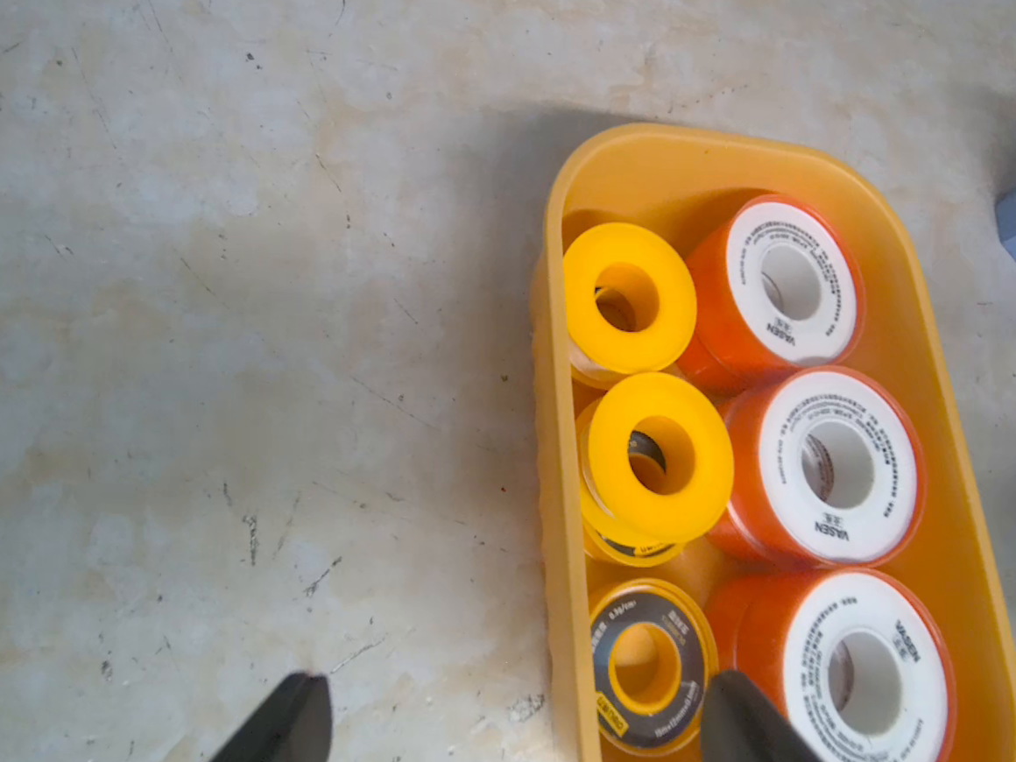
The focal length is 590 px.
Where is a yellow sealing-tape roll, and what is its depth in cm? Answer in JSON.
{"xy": [626, 271], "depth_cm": 23.2}
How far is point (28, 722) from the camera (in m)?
0.184
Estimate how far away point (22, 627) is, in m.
0.189
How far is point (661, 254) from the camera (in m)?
0.234
